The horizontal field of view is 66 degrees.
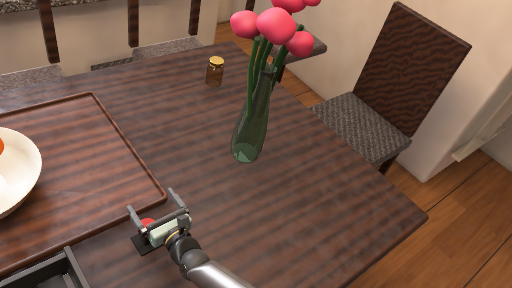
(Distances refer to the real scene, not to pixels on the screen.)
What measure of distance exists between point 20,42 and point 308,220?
1.471 metres

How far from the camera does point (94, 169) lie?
125.6 centimetres

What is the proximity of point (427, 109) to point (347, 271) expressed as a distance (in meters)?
1.162

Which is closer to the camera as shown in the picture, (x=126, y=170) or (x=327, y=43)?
(x=126, y=170)

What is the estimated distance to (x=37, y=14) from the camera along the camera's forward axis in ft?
5.622

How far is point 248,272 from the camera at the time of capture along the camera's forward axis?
1128mm

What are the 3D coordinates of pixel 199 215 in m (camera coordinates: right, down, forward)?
(-0.176, 0.223, 1.230)

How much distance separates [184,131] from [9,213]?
2.043 feet

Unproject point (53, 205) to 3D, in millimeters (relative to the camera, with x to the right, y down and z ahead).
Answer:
(-584, 177, 1138)

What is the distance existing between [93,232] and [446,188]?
2365 mm

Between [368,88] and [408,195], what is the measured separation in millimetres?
801

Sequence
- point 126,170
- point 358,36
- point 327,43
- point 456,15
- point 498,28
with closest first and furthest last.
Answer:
point 126,170
point 498,28
point 456,15
point 358,36
point 327,43

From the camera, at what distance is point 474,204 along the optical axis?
2.633m

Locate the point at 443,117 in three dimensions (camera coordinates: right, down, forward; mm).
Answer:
(1135, -160, 2390)

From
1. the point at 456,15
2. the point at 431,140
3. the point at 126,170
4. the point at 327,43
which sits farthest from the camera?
the point at 327,43

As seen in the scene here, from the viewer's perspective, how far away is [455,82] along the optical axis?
2265 mm

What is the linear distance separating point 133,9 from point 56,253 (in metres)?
1.076

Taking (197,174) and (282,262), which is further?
(197,174)

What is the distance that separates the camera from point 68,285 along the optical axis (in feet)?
3.219

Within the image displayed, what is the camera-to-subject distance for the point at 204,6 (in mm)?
2257

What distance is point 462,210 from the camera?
8.432ft

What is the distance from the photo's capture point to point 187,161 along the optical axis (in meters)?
1.375

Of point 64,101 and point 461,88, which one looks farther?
point 461,88
